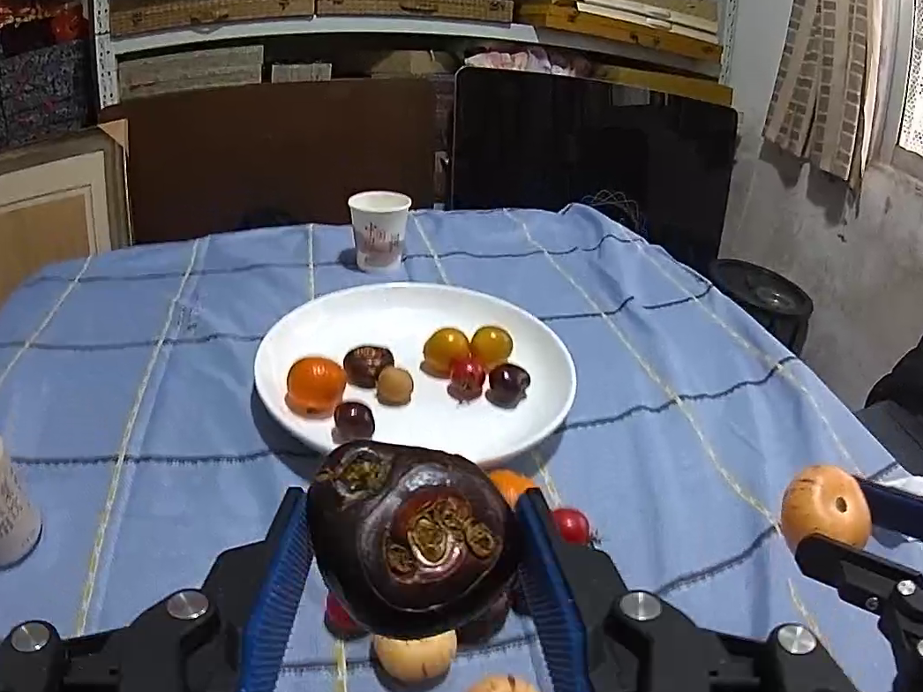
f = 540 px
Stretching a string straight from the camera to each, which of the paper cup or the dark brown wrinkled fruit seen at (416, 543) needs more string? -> the paper cup
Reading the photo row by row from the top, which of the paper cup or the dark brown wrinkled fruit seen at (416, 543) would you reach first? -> the paper cup
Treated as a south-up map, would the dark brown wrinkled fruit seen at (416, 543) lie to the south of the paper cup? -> no
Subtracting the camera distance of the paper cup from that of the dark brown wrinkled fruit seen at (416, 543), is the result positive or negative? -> negative
